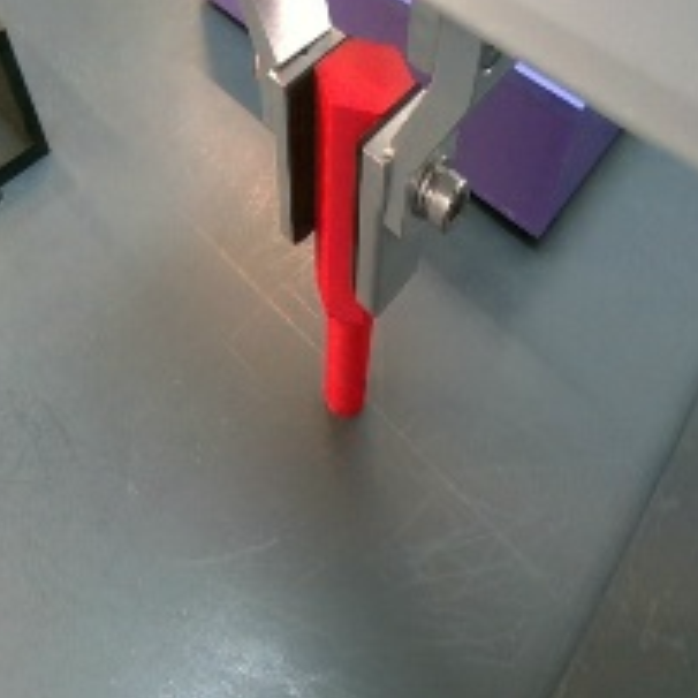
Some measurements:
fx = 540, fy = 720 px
Q: What's the depth to the spot at (x=67, y=616)?
[A] 16.1 cm
[B] 7.1 cm
[C] 24.2 cm
[D] 10.7 cm
A: [A]
Q: Let me know whether the spot at (x=236, y=364) is farther from the camera than 10 cm.
[A] No
[B] Yes
A: [B]
Q: I want to know how far the spot at (x=675, y=689) is from the spot at (x=492, y=520).
[A] 6.1 cm
[B] 13.0 cm
A: [A]
Q: I need to know which is nearer the camera, the spot at (x=675, y=689) or the spot at (x=575, y=627).
[A] the spot at (x=575, y=627)
[B] the spot at (x=675, y=689)
A: [B]
Q: How much farther away does the spot at (x=640, y=343) sit than the spot at (x=492, y=520)?
[A] 1.7 cm
[B] 3.6 cm
A: [B]
